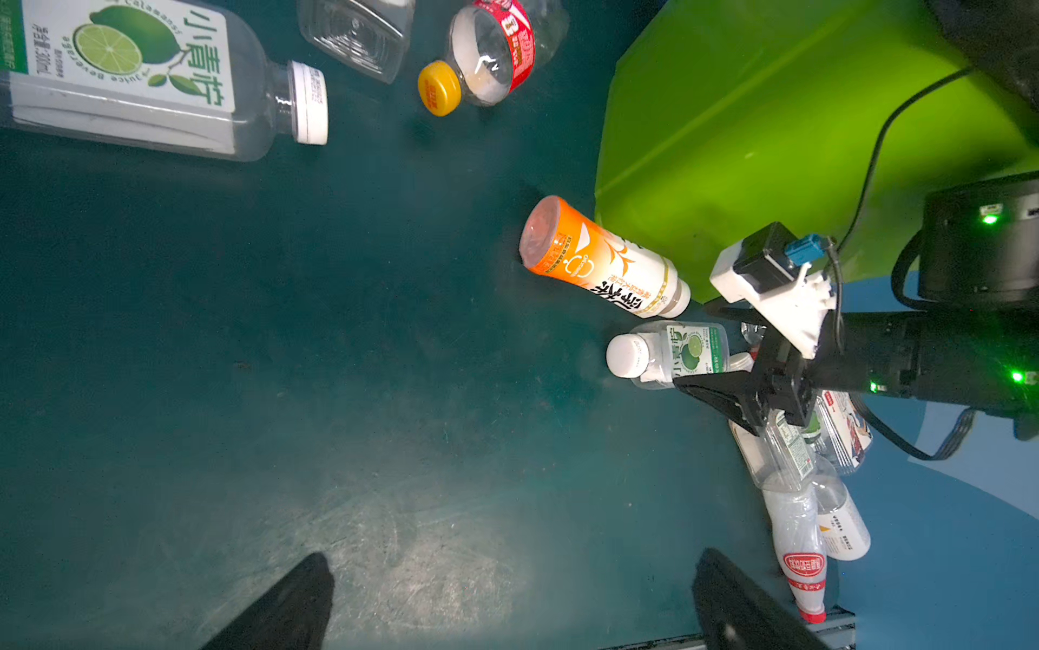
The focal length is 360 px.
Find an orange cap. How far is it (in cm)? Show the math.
Pixel: (438, 79)
Endpoints: (422, 100), (457, 76)
Span in the image = sqrt((457 - 422)^2 + (100 - 76)^2) = 42 px
True span: about 3.1 cm
Depth = focal length * true span / span in the image = 360 * 3.1 / 42 = 26.6 cm
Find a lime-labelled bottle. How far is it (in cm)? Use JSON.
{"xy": [164, 77], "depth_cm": 18.0}
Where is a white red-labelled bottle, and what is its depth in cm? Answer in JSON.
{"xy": [791, 506], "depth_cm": 45.0}
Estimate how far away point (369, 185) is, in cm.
26.4
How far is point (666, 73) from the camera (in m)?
0.323
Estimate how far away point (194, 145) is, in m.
0.202
